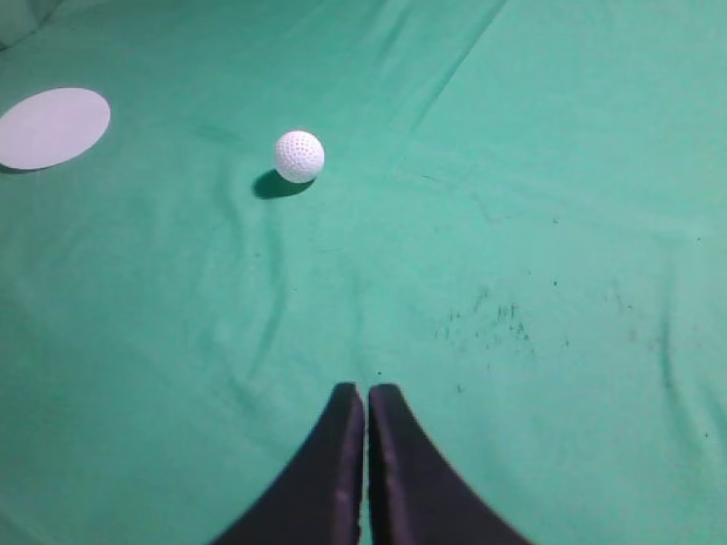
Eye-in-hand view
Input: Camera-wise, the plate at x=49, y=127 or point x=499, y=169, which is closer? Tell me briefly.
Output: Of the plate at x=49, y=127 and point x=499, y=169, the lower depth value goes to point x=499, y=169.
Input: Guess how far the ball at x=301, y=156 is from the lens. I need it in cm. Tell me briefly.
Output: Seen from the camera, the ball at x=301, y=156 lies at a depth of 43.5 cm.
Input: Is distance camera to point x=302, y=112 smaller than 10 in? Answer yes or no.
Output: No.
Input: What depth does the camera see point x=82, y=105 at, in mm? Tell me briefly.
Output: From the lens, point x=82, y=105 is about 597 mm away.
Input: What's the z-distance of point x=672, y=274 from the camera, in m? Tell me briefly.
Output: From where the picture was taken, point x=672, y=274 is about 0.346 m away.
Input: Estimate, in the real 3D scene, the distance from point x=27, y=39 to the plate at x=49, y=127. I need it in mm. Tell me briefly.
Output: The distance of point x=27, y=39 from the plate at x=49, y=127 is about 261 mm.
